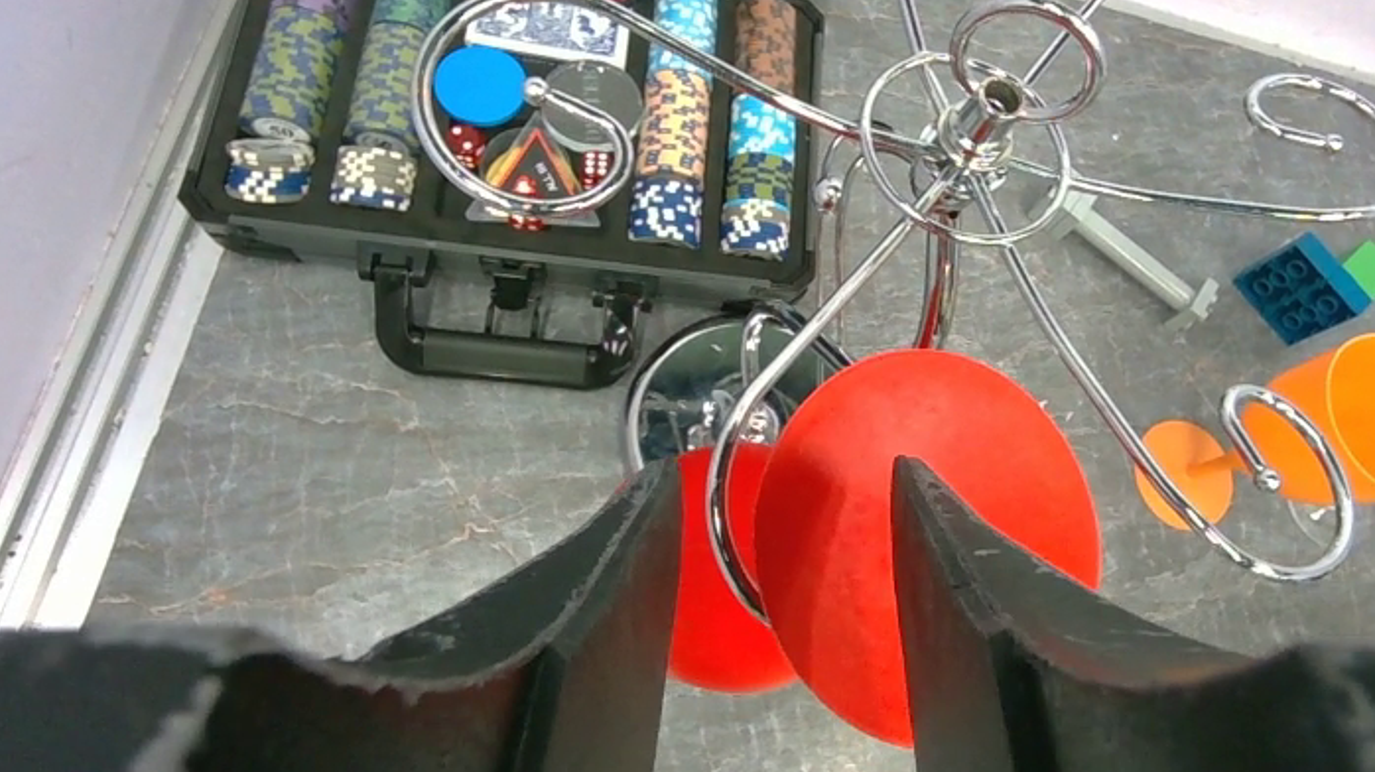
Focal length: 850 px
**In the real world, how wide is the blue block? A rough figure will do.**
7cm wide.

**What's the camera's distance to the blue block? A rough figure will do.**
Roughly 59cm.

**Range to the orange foot disc at (924, 406)? A rough figure will do.**
Roughly 17cm.

**Could you tell me how far apart the orange foot disc at (924, 406) and the blue block at (1301, 288) really are? A rough figure will do.**
Best guess: 53cm.

